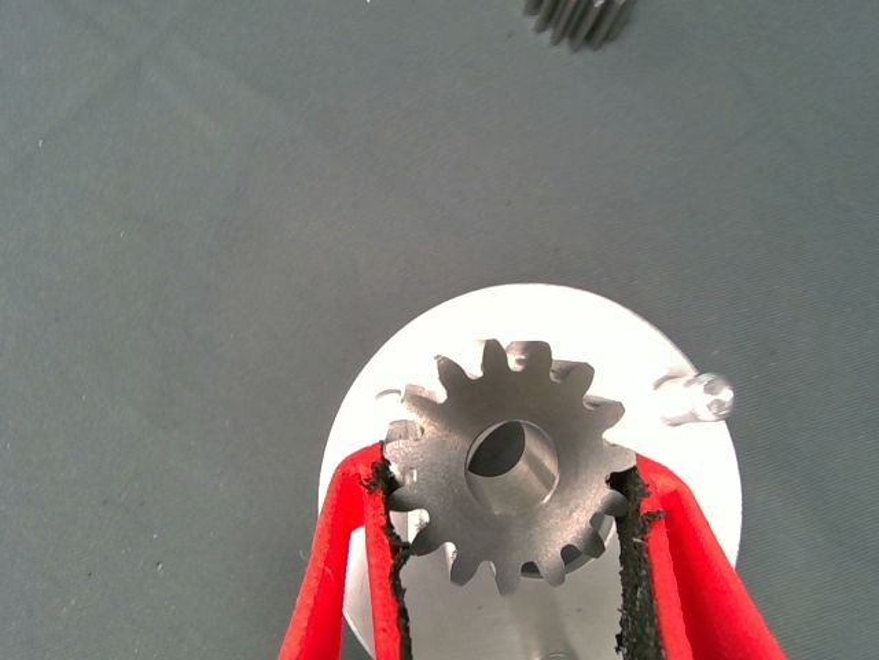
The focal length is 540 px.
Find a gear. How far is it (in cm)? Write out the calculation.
Position in the image: (536, 514)
Endpoints: (498, 342), (521, 575)
Apparent size = √((521 − 498)² + (575 − 342)²) = 234 px
True size ≈ 3.8 cm
Depth = focal length × true size ÷ apparent size = 540 × 3.8 ÷ 234 = 8.8 cm
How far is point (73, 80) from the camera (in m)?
0.178
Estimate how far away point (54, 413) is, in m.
0.158
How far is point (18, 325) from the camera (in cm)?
16.2
